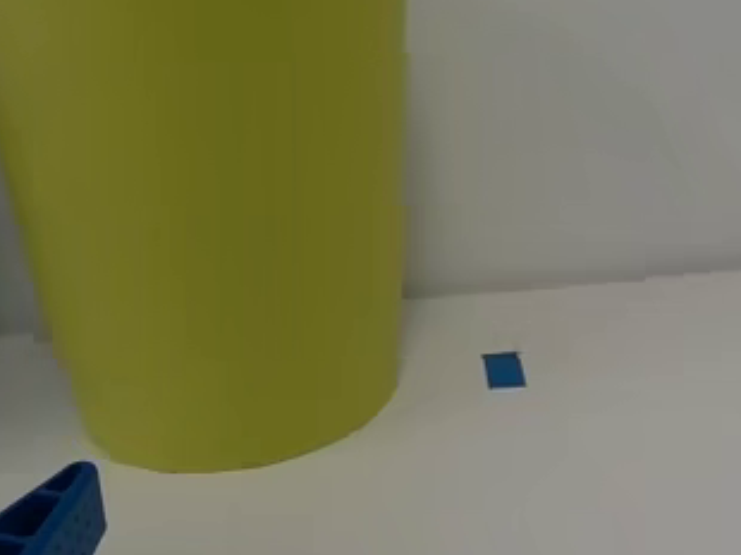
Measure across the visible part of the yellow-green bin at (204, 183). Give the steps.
True span: about 16.3 cm
Opposite edges: (15, 202), (399, 186)
Span in pixels = sqrt((399 - 15)^2 + (202 - 186)^2) = 384 px
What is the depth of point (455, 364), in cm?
49.3
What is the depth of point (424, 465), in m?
0.40
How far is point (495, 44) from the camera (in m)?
0.53
